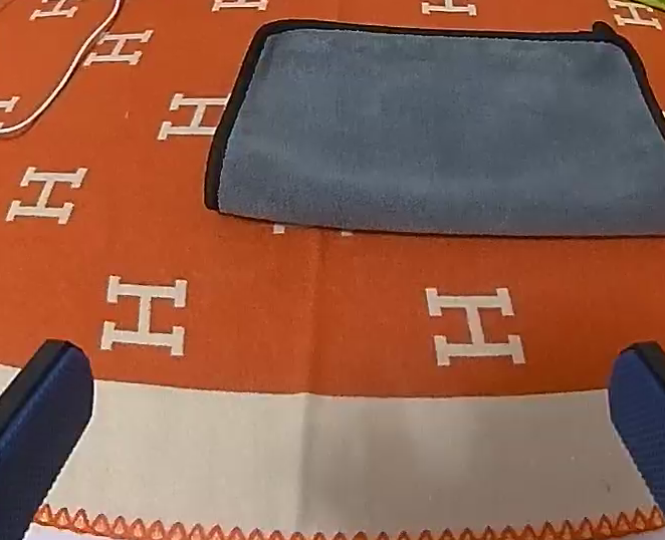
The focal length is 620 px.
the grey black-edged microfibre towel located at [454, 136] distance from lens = 37.5 cm
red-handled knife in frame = false
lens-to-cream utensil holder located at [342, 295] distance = not in this picture
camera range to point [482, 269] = 33.5 cm
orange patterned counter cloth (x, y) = [328, 296]
